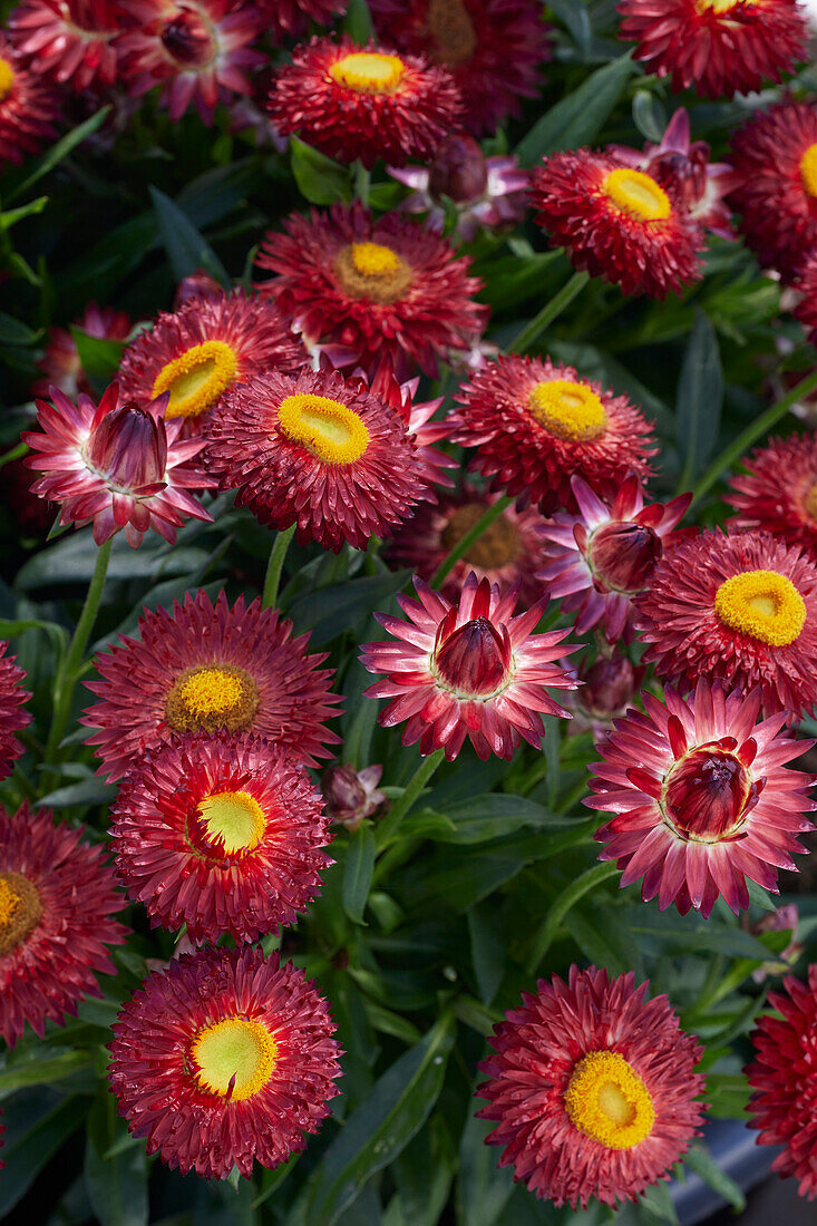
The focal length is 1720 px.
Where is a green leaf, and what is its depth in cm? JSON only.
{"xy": [699, 397], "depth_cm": 50.8}
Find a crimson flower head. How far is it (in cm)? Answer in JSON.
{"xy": [590, 1088], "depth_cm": 35.5}
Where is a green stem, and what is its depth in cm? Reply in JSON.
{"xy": [77, 652], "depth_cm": 40.1}
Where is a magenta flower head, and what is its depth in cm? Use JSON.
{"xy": [116, 466], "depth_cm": 35.3}
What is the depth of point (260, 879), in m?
0.327
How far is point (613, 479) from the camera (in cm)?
39.0
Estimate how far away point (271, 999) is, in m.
0.337
